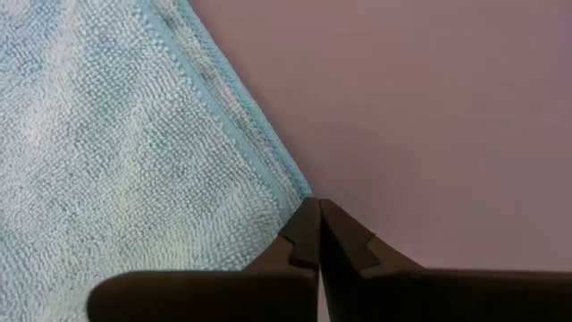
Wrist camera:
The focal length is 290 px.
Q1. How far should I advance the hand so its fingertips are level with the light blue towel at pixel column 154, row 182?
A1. Still 1.3 cm.

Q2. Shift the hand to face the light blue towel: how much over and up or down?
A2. Needs 6.6 cm to the left and 0.6 cm up to point at the light blue towel.

